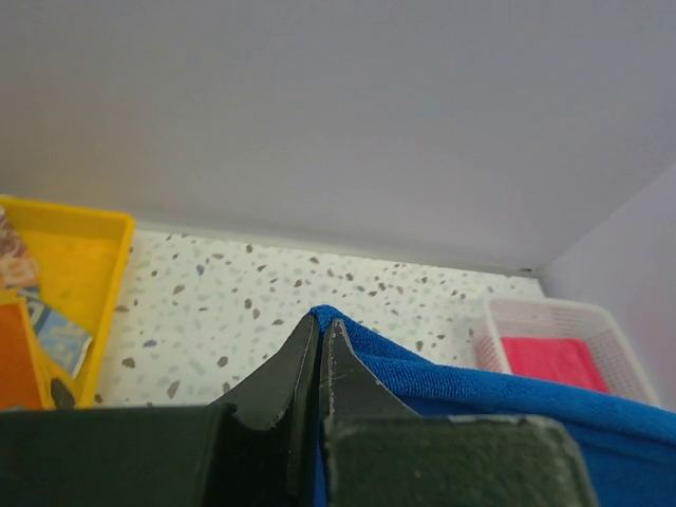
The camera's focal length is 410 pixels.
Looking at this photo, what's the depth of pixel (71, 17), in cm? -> ~48.3cm
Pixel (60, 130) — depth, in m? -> ~0.597m
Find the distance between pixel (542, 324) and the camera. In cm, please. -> ~90.1cm
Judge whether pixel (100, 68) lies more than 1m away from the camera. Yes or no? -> No
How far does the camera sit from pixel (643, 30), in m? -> ~0.583m
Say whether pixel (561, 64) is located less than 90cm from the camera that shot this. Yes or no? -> Yes
